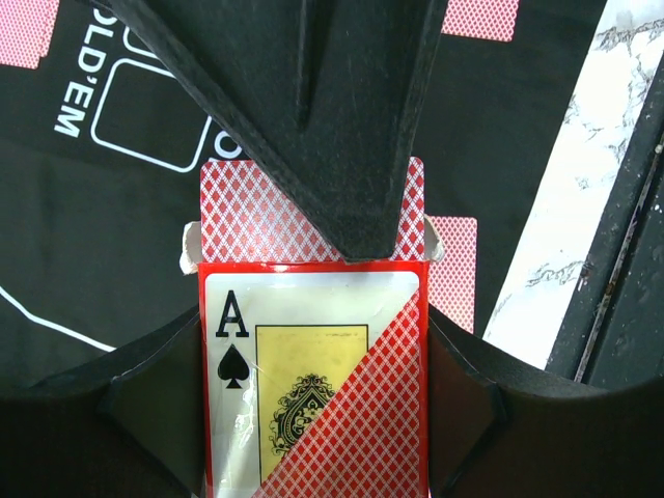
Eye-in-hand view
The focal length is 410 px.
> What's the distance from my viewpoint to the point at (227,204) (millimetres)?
115
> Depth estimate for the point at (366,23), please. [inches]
2.9
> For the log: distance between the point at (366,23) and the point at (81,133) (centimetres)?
33.3
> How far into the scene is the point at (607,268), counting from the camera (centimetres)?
28.7
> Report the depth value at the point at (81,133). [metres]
0.325
